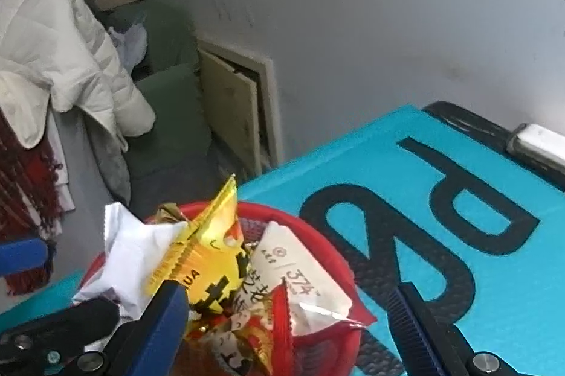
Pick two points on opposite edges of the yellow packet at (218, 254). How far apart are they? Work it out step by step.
True size ≈ 4.0 cm
Opposite edges: (184, 230), (246, 274)
Size in pixels = √((246 − 184)² + (274 − 230)²) = 76 px
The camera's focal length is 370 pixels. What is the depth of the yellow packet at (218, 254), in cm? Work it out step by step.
Distance = focal length × true size / size in pixels = 370 × 4.0 / 76 = 19.5 cm
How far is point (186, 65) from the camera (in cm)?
100.4
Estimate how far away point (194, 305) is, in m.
0.17
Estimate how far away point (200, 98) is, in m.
1.06
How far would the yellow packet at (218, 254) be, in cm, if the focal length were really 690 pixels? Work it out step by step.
Distance = focal length × true size / size in pixels = 690 × 4.0 / 76 = 36.3 cm
